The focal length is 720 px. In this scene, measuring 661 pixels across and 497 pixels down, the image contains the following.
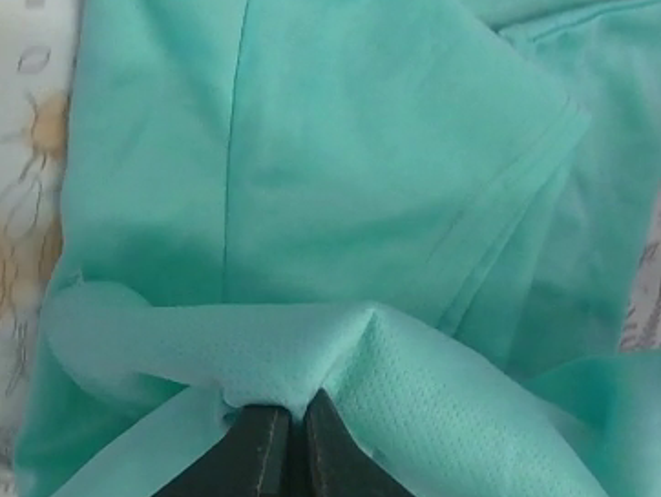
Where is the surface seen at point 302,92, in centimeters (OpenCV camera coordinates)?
(-1.0, -5.1, 24.1)

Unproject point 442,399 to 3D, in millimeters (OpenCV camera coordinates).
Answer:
(25, 34, 161)

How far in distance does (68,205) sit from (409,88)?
0.402 feet

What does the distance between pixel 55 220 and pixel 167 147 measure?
0.135ft

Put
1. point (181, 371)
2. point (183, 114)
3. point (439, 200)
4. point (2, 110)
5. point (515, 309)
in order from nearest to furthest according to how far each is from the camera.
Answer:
1. point (181, 371)
2. point (2, 110)
3. point (183, 114)
4. point (439, 200)
5. point (515, 309)

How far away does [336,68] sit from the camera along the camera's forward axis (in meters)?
0.25

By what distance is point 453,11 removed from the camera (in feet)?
0.84

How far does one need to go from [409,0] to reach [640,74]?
0.12m

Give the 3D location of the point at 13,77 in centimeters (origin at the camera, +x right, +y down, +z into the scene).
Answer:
(-9.0, -4.8, 20.5)

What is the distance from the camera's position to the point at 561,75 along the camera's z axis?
0.29m

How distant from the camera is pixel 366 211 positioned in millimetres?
261

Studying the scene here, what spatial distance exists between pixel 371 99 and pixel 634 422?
5.30 inches

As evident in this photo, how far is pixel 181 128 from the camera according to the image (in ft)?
0.74

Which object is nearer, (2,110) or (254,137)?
(2,110)

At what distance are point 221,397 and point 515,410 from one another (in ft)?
0.24

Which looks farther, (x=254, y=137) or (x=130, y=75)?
(x=254, y=137)

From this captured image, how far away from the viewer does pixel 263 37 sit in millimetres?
232

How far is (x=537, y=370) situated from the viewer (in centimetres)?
31.9

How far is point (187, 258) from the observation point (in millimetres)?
234

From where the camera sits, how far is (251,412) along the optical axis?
0.12 meters

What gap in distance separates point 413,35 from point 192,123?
0.08 metres

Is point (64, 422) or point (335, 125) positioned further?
point (335, 125)

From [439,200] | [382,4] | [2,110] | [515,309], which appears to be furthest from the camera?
[515,309]
